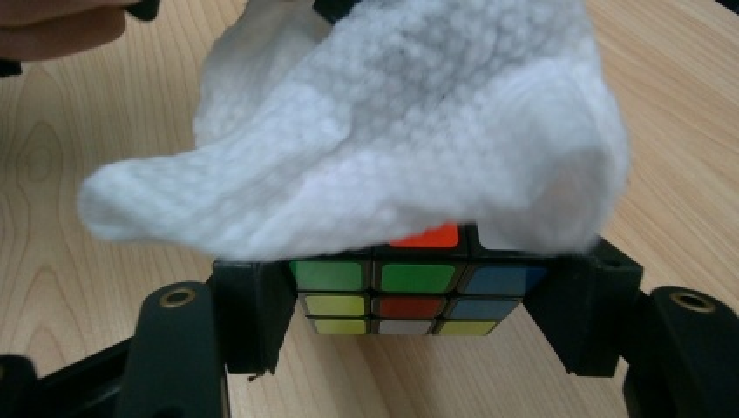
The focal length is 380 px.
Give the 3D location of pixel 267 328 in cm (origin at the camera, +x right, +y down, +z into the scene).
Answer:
(-1.7, 2.1, 6.5)

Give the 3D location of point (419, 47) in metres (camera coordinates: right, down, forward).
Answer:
(0.010, -0.033, 0.077)

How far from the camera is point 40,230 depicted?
0.581 feet

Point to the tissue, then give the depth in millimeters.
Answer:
(393, 131), 82 millimeters

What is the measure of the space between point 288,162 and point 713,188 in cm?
23.2

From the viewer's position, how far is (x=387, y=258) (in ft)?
0.234

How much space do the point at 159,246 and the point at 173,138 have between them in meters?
0.068

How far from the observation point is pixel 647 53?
0.854ft

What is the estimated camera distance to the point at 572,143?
2.94 inches

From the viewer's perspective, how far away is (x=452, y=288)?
0.080m

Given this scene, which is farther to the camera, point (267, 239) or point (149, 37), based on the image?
point (149, 37)

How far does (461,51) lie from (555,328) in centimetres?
5.7

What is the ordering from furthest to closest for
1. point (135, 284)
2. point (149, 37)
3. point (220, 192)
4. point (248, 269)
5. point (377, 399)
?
point (149, 37)
point (135, 284)
point (377, 399)
point (220, 192)
point (248, 269)

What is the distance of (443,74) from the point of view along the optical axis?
7.9 cm

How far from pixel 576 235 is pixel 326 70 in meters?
0.059

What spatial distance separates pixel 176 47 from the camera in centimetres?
25.2

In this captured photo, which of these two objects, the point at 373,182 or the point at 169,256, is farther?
the point at 169,256

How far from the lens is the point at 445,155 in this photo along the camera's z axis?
82 millimetres
